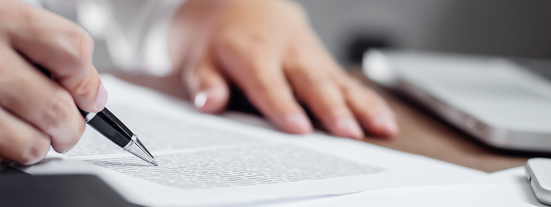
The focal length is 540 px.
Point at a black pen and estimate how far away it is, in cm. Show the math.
Position in the image: (113, 129)
Endpoints: (29, 61), (158, 165)
Span in pixels = √((158 − 29)² + (165 − 61)²) = 166 px
Actual span ≈ 10.5 cm
Distance from the camera = focal length × actual span / span in pixels = 540 × 10.5 / 166 = 34.2 cm
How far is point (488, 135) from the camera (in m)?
0.444
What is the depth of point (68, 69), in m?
0.310
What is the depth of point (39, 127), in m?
0.322
